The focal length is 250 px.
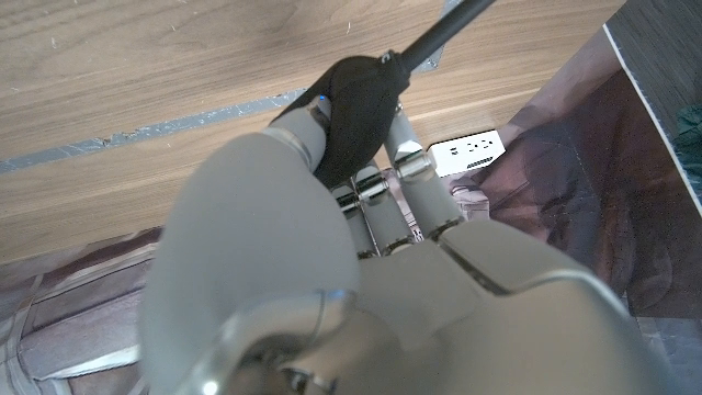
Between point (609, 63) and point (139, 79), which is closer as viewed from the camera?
point (139, 79)

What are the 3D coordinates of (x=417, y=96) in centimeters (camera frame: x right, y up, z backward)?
(9.7, 13.3, -33.1)

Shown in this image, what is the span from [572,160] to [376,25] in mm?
545

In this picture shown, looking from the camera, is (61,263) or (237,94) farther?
(61,263)

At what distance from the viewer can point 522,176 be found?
0.54 metres

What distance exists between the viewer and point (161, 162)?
330mm

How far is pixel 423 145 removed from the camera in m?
0.48

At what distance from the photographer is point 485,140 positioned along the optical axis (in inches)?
18.65

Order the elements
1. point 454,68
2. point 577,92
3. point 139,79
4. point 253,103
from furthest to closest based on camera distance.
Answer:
point 577,92
point 454,68
point 253,103
point 139,79

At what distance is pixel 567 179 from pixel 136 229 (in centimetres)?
90.5

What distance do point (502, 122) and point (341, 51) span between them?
1.234 feet

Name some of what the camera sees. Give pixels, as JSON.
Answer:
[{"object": "black air blower", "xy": [357, 100]}]

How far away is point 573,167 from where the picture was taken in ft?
1.70

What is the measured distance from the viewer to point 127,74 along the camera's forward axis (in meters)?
0.21

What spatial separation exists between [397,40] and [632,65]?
1.836 feet

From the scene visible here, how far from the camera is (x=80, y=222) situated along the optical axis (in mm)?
422

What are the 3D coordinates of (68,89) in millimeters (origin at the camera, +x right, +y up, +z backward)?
(-237, 89, -210)

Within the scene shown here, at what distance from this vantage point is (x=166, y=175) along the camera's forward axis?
359 mm
